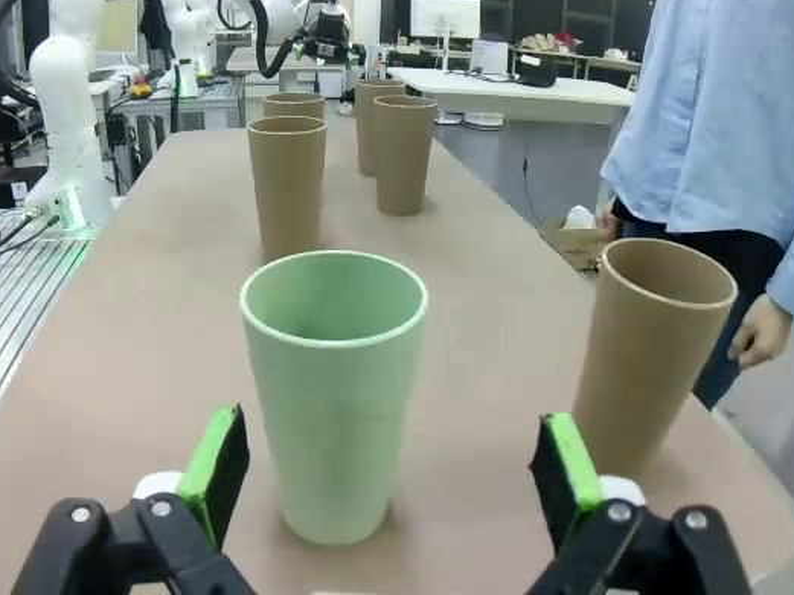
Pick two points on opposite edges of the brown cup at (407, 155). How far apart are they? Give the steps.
True size ≈ 7.6 cm
Opposite edges: (374, 152), (429, 158)
Apparent size = sqrt((429 - 374)^2 + (158 - 152)^2) = 55 px
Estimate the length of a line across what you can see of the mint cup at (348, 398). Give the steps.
True size ≈ 7.0 cm
Opposite edges: (259, 398), (407, 398)
Apparent size = 407 - 259 = 148 px
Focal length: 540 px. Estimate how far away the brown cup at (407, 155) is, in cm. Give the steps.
Distance = focal length * true size / apparent size = 540 * 7.6 / 55 = 74.6 cm
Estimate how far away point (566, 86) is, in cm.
226.6
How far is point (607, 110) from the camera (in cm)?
213.7
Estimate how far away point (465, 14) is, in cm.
506.3
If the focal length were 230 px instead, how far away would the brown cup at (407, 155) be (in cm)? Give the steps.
Distance = focal length * true size / apparent size = 230 * 7.6 / 55 = 31.8 cm
